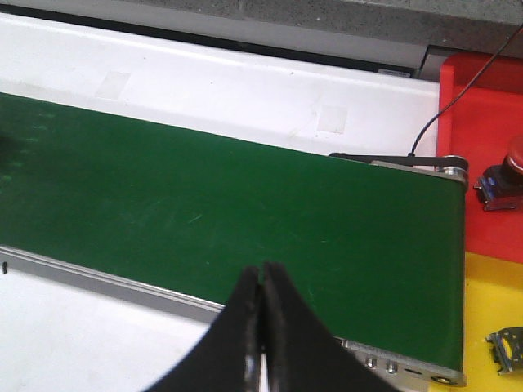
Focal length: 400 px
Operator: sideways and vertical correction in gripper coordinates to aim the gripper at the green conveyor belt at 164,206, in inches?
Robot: 3.2 inches left, then 2.4 inches down
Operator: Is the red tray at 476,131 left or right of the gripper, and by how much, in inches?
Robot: 9.2 inches right
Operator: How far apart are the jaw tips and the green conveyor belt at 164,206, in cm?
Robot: Approx. 23.1 centimeters
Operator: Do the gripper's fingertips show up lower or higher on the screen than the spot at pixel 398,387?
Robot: Higher
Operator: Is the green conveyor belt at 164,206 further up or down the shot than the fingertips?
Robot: Up
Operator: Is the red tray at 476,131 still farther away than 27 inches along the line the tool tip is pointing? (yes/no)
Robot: No
